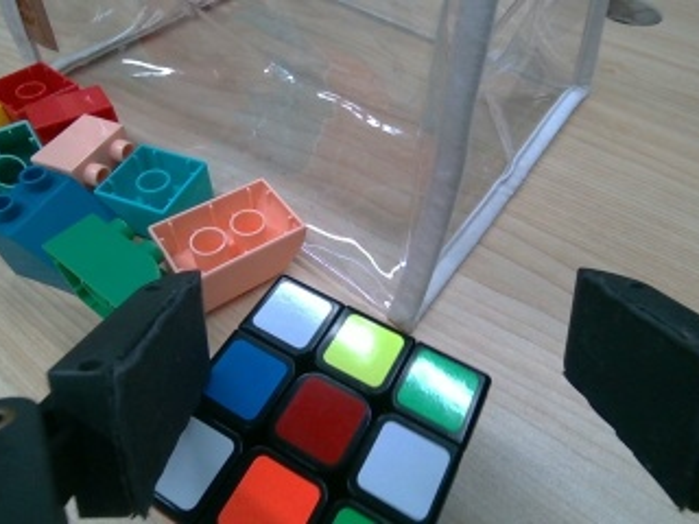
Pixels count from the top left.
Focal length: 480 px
How much farther into the scene does the scrambled puzzle cube at (322, 426) lie than the spot at pixel (676, 429) (millimetres)?
approx. 21 mm
How much farther into the scene does the spot at pixel (368, 282) lie than the spot at pixel (116, 429) (millimetres)?
approx. 125 mm
How much farther into the scene does the spot at pixel (123, 269) lie than the spot at pixel (451, 108) (millimetres)?
approx. 30 mm
From the spot at pixel (503, 295), how far is the scrambled puzzle cube at (322, 426) (millimetres)?
approx. 119 mm
Tell me the distance from the camera to the spot at pixel (411, 217). [millimetres]
approx. 211 mm
Could you estimate how far the spot at pixel (503, 295) is from the camera (millimetres)?
approx. 187 mm
